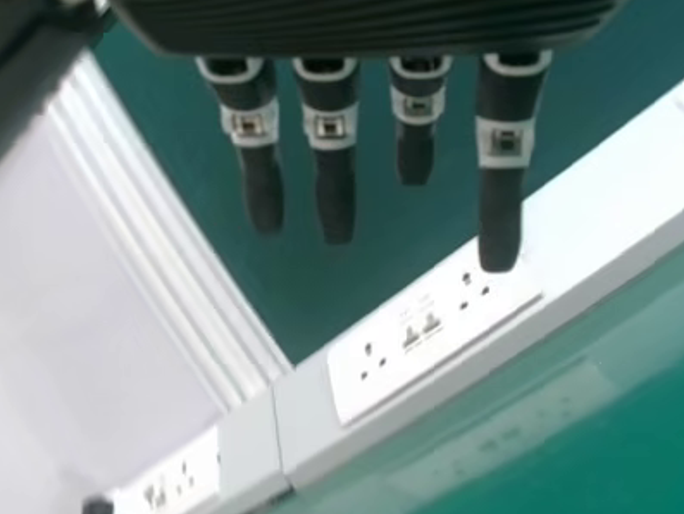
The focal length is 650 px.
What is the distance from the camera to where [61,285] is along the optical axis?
82.3cm

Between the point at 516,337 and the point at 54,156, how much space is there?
0.615 m

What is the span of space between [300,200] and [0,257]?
1.568 feet

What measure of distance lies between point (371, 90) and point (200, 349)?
0.365 metres

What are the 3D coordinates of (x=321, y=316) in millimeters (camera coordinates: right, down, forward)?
(-22, 65, 698)

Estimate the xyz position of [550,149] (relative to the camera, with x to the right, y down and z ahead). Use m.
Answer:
(0.191, -0.098, 0.571)

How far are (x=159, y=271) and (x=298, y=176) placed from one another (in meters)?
0.220

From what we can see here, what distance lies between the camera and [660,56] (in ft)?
1.693

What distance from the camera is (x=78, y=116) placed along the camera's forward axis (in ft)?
2.532

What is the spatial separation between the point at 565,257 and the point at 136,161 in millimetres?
502

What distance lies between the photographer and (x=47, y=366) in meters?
0.857

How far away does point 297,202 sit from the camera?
2.239ft

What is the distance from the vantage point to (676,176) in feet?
1.528

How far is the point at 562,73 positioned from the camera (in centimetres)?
55.3

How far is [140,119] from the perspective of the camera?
73.9 centimetres

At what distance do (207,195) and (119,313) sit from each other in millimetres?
205

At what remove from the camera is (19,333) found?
86.6 centimetres

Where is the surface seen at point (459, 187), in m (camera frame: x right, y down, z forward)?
(0.113, -0.067, 0.616)
